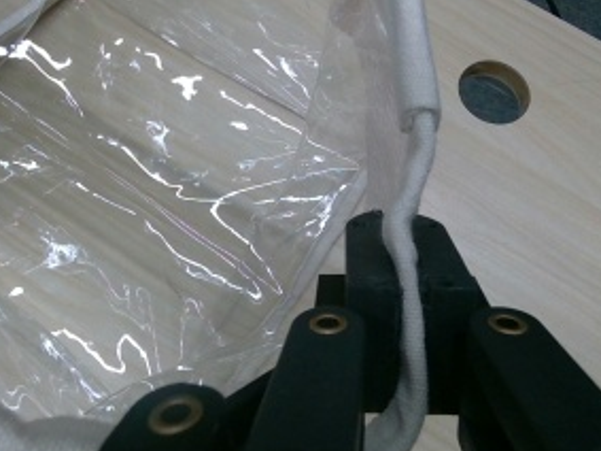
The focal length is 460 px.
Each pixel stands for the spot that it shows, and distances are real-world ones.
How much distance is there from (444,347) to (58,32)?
33.7cm

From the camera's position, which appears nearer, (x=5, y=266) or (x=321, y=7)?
(x=5, y=266)

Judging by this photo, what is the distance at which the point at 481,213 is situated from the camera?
0.28 m

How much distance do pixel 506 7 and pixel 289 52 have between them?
0.539 feet

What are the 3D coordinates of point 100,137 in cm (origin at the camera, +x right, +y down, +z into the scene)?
(-12.1, -5.4, 29.7)

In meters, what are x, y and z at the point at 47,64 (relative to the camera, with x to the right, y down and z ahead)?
(-0.161, -0.103, 0.313)

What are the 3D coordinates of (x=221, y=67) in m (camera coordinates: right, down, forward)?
(-0.051, -0.104, 0.310)

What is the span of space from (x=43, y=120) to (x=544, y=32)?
1.125 feet

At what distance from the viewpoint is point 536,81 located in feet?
0.99

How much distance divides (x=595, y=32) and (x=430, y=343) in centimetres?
132.5

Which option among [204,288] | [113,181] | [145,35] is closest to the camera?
[204,288]

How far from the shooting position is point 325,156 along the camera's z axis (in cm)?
29.1

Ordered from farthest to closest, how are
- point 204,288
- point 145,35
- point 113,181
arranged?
point 145,35, point 113,181, point 204,288

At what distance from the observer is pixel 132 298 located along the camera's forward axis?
0.27 meters

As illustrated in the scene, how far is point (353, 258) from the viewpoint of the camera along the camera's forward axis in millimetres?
90

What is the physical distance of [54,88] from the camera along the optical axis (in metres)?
0.31

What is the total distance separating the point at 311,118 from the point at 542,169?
0.15 meters

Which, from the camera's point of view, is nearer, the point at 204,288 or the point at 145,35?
the point at 204,288

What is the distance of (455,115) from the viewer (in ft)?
0.97

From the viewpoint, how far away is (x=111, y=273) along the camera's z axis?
10.71 inches

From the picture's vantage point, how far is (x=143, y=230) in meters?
0.28

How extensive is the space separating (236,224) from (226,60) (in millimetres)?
114

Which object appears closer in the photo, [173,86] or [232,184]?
[232,184]
